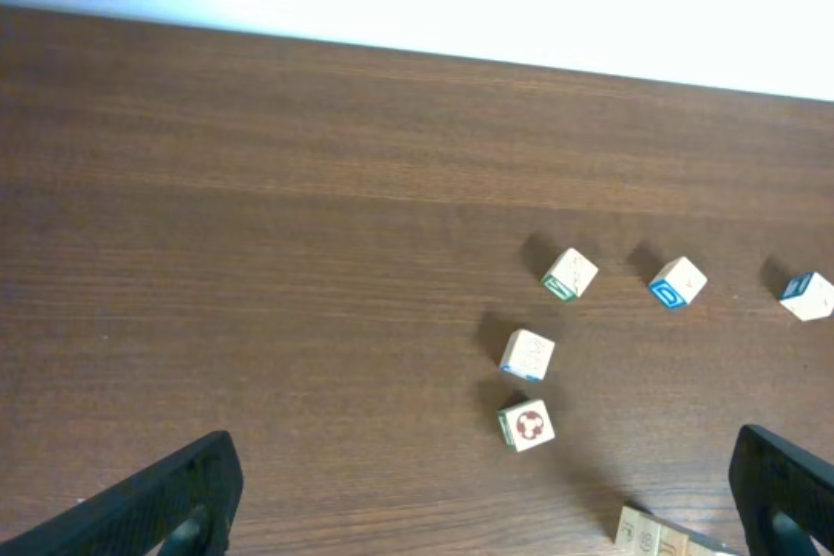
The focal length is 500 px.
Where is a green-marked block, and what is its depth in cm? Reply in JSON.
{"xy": [569, 274], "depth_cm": 40.9}
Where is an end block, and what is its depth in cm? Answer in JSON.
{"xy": [811, 294], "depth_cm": 45.2}
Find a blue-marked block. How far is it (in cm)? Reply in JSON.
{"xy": [677, 281], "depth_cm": 42.7}
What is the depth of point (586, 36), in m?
0.459
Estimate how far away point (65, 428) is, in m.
0.338
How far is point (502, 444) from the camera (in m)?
0.395
